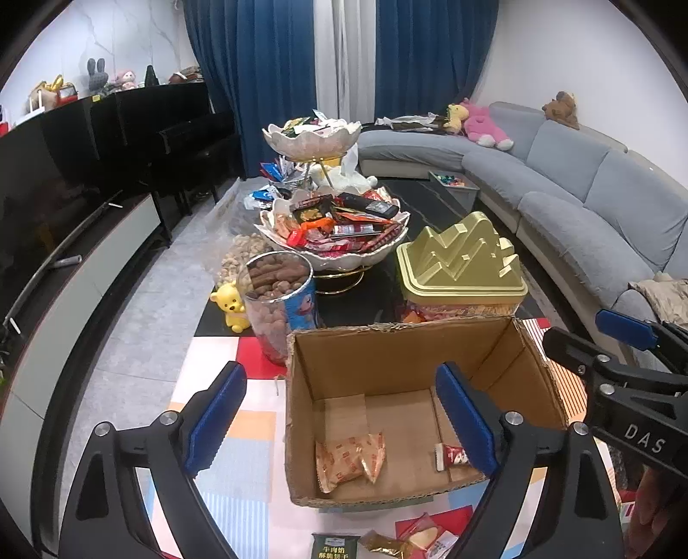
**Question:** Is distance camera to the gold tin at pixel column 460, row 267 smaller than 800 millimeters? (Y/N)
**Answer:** Y

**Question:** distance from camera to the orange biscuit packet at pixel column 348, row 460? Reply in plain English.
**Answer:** Looks like 234 millimeters.

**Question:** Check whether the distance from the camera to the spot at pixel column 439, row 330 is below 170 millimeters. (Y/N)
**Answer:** N

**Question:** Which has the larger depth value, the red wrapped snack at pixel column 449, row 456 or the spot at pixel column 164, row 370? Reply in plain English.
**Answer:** The spot at pixel column 164, row 370, I'd say.

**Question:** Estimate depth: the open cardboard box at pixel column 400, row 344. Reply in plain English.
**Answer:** Around 248 millimeters.

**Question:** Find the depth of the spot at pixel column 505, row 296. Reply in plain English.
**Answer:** Around 331 millimeters.

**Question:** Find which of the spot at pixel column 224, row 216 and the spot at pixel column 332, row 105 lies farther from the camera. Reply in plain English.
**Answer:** The spot at pixel column 332, row 105 lies farther out.

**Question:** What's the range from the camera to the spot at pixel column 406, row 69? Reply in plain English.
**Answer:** The depth is 1735 millimeters.

